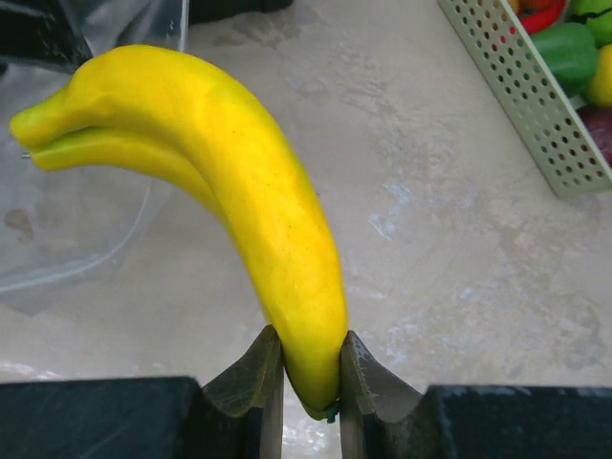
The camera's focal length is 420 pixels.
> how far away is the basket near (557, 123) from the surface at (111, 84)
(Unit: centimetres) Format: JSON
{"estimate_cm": 40.6}
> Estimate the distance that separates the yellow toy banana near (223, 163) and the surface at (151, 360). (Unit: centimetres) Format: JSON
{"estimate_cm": 29.9}
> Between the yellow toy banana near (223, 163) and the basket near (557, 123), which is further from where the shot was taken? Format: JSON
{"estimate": "basket"}
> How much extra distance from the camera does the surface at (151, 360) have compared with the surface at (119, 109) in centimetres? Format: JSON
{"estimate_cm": 22.1}
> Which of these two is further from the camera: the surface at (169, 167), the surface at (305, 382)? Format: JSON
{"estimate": "surface at (169, 167)"}
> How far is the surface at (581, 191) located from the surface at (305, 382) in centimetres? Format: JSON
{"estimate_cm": 42.0}
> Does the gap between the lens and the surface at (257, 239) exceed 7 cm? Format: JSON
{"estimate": true}
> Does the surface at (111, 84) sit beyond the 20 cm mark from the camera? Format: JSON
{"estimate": false}
